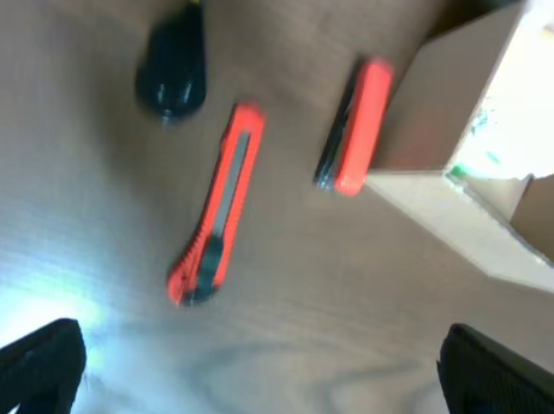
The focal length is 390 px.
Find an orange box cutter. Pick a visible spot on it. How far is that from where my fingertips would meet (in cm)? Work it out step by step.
Where the fingertips would meet: pixel (255, 343), depth ≈ 9.5 cm
Orange box cutter: pixel (197, 276), depth ≈ 27.4 cm
Ahead = object depth - fingertip depth = 27.4 - 9.5 = 17.9 cm
Right of the fingertips ≈ -4.3 cm
Down from the fingertips ≈ 1.6 cm
Total distance = √(ahead² + right² + down²) = √(17.9² + (-4.3)² + 1.6²) = 18.5 cm
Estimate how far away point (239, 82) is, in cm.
28.8
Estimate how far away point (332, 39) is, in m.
0.314
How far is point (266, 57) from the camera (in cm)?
29.5
